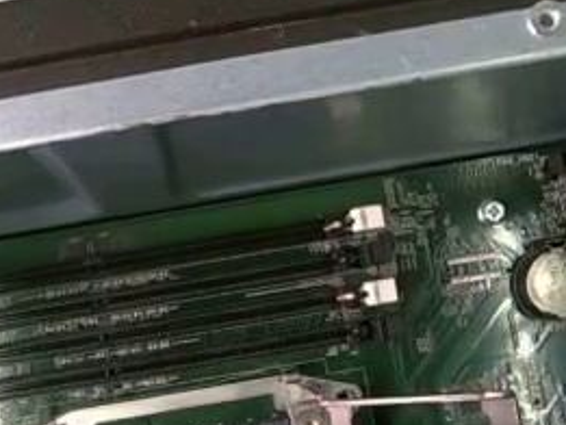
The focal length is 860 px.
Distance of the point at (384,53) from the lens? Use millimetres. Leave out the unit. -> 109
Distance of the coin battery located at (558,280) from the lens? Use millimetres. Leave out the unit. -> 255
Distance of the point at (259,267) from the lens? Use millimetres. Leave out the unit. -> 251
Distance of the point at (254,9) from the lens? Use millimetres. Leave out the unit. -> 107
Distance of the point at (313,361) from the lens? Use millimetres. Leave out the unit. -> 251
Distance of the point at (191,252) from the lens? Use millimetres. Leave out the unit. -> 250
